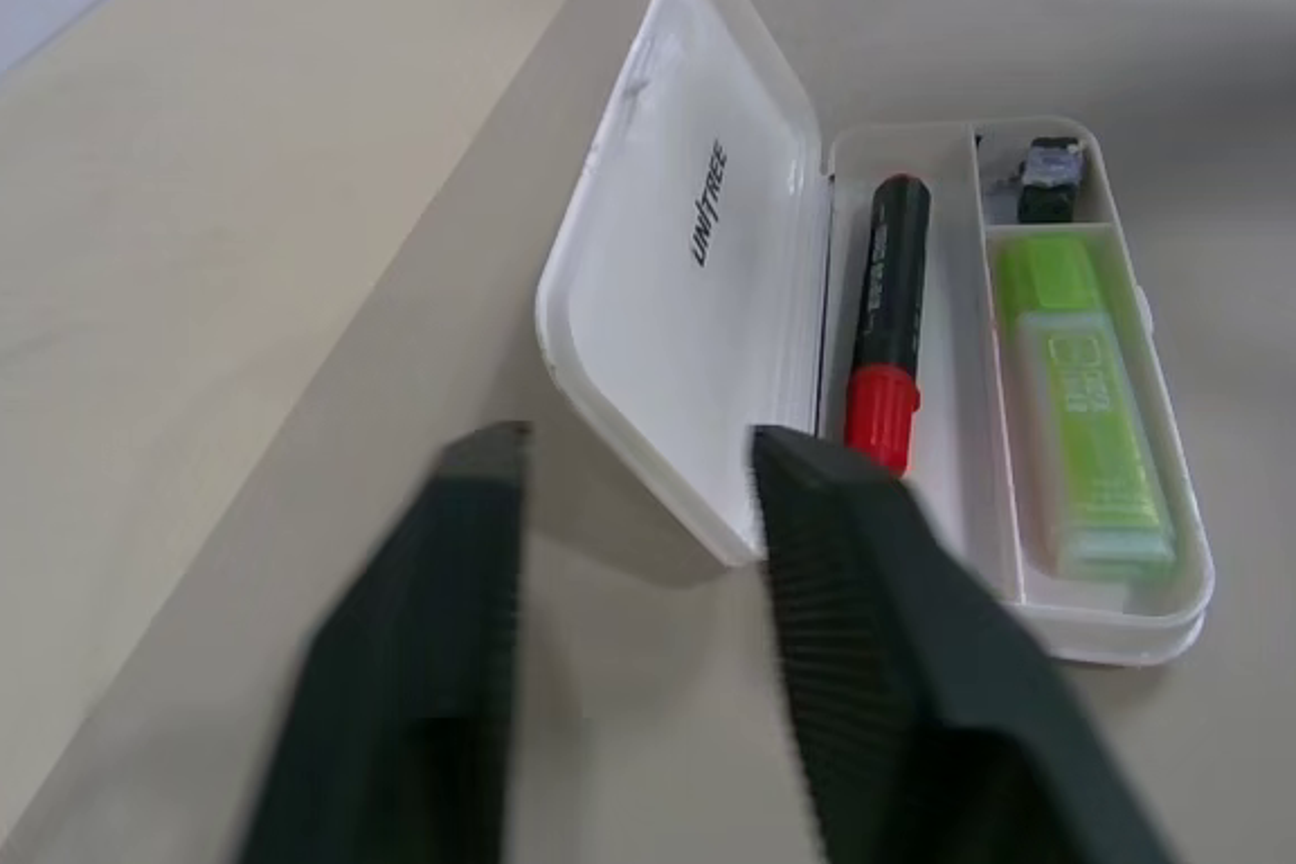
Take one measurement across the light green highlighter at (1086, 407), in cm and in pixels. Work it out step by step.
Real span ≈ 2.7 cm
Edges: (1026, 423), (1133, 396)
Span in pixels = √((1133 − 1026)² + (423 − 396)²) = 110 px
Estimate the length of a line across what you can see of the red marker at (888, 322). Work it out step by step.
Real span ≈ 1.6 cm
Edges: (860, 320), (918, 326)
Span in pixels = √((918 − 860)² + (326 − 320)²) = 58 px
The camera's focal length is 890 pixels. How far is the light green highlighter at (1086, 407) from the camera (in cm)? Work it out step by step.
Distance from the camera = focal length × real span / span in pixels = 890 × 2.7 / 110 = 21.8 cm
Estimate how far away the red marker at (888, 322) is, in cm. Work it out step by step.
Distance from the camera = focal length × real span / span in pixels = 890 × 1.6 / 58 = 24.6 cm
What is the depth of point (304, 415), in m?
0.297
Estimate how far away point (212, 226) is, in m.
0.390
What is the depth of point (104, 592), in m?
0.262
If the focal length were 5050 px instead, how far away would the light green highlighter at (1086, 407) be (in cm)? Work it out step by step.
Distance from the camera = focal length × real span / span in pixels = 5050 × 2.7 / 110 = 124.0 cm
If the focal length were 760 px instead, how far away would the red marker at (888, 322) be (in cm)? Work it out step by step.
Distance from the camera = focal length × real span / span in pixels = 760 × 1.6 / 58 = 21.0 cm
